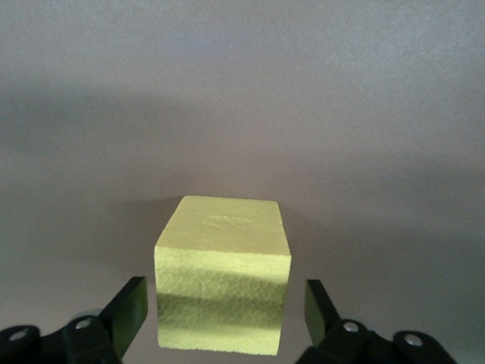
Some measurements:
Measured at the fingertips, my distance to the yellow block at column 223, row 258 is 2.2 inches.
